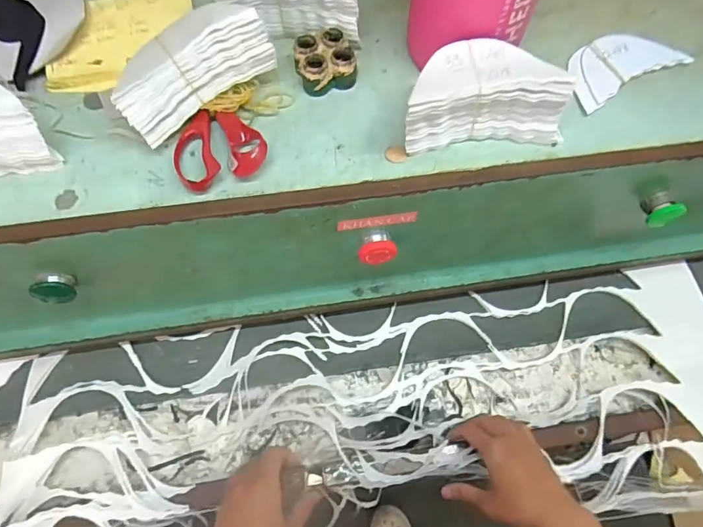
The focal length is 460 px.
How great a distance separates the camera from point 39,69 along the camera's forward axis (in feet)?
1.496

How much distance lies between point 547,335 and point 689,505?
0.280 meters

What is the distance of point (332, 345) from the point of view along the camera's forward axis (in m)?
0.619

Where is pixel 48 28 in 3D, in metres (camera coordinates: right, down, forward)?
(-0.313, -0.243, 0.475)

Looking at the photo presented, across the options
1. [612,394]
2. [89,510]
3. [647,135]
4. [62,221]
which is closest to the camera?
[62,221]

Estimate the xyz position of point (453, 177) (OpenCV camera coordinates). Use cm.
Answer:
(9.5, -8.1, 42.7)

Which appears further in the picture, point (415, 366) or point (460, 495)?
point (415, 366)

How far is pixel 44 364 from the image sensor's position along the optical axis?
592 millimetres

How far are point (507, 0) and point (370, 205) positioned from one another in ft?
0.689

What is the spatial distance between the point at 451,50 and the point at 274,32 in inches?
7.87

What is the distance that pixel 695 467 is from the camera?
0.576 m

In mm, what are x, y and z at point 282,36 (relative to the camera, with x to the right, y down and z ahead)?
(-75, -246, 496)

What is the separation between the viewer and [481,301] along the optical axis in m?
0.651

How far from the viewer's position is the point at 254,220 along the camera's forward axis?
0.420 metres

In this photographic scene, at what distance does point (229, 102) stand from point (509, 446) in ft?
1.518

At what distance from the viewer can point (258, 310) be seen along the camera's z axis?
22.69 inches

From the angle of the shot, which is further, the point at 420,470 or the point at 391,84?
the point at 420,470

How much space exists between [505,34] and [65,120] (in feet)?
1.396

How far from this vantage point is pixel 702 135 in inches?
17.90

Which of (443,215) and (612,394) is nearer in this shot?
(443,215)

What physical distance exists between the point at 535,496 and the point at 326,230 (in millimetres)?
347

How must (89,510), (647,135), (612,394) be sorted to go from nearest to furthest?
(647,135)
(89,510)
(612,394)

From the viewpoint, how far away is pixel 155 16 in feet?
1.648
